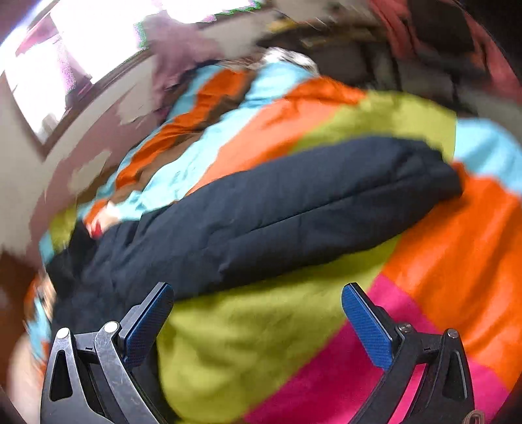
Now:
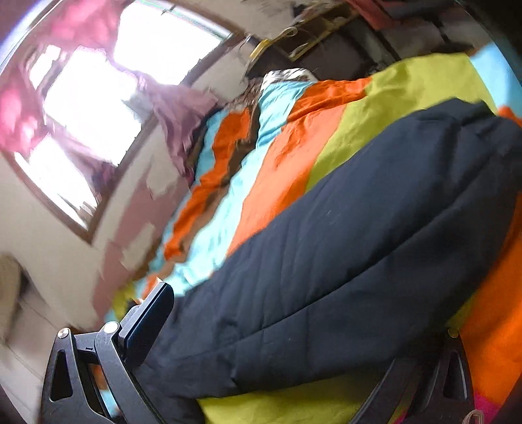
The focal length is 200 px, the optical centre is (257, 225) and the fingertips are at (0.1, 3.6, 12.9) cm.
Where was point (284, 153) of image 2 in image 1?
[273, 120]
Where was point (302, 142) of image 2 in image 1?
[292, 118]
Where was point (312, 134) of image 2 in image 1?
[303, 116]
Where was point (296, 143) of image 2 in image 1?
[286, 117]
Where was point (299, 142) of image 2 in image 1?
[289, 117]
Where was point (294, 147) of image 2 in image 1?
[283, 119]
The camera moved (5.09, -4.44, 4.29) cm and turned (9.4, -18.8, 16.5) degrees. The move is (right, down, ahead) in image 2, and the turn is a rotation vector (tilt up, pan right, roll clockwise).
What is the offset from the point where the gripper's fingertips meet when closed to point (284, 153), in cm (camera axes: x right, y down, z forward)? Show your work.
Match in image 1: (273, 120)
Lens distortion: too large to triangulate
Depth by eye ≈ 31.8 cm
Right of the camera ≈ 4.5 cm
Down from the camera ≈ -12.1 cm
From the fingertips = (right, down, depth) - fingertips = (4.5, -12.1, 31.8) - (0.1, 3.6, 12.9) = (4.4, -15.7, 18.9) cm
Between the fingers? no
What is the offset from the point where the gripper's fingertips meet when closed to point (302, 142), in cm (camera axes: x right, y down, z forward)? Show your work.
Match in image 1: (292, 118)
Lens distortion: too large to triangulate
Depth by eye ≈ 29.7 cm
Right of the camera ≈ 7.2 cm
Down from the camera ≈ -13.5 cm
From the fingertips = (right, down, depth) - fingertips = (7.2, -13.5, 29.7) - (0.1, 3.6, 12.9) = (7.1, -17.1, 16.8) cm
Between the fingers? no
